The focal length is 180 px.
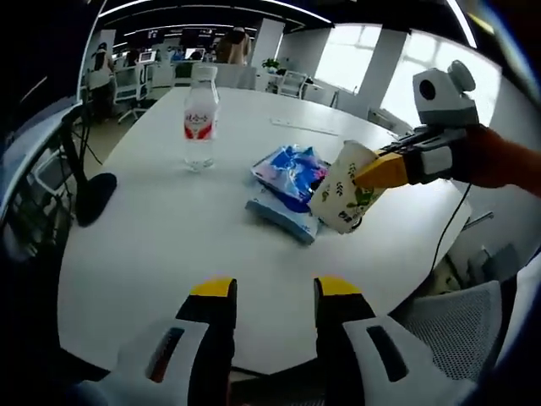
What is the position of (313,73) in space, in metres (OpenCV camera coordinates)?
(0.972, -3.353, 3.703)

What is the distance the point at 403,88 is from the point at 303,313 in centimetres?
324.3

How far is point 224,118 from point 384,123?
8.334 feet

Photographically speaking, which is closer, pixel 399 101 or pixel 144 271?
pixel 144 271

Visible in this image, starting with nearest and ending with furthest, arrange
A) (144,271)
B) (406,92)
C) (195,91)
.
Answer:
(144,271) → (195,91) → (406,92)

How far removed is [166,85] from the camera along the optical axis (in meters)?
3.289

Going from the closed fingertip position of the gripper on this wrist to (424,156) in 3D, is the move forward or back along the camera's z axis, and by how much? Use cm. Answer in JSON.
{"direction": "back", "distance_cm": 1.8}

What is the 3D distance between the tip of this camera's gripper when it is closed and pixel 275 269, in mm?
79

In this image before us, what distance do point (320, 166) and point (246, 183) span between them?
15.7 centimetres

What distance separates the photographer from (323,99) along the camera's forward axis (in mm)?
3427

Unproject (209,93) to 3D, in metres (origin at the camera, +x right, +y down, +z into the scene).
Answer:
(-0.094, -0.153, 0.206)

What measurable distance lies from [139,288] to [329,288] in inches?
7.26

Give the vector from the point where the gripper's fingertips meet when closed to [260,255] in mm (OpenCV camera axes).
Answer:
(-15, 13, 83)

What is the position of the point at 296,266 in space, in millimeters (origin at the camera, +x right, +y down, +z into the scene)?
(25, 78, 207)

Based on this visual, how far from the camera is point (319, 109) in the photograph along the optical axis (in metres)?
0.962

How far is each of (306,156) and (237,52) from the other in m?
2.640

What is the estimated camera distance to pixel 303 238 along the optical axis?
231mm

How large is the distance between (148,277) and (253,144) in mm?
347

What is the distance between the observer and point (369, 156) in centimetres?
14.0

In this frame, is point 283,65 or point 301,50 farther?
point 283,65

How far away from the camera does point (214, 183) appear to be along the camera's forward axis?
0.273 metres

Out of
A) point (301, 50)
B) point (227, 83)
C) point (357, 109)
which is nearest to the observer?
point (227, 83)

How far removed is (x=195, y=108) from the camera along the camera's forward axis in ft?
0.681

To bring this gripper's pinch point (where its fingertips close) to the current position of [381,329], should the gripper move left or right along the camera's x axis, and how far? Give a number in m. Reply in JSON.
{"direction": "right", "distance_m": 0.046}

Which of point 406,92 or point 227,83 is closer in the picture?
point 227,83

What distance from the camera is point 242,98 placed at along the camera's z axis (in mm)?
729

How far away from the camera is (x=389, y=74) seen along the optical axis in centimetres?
195.4
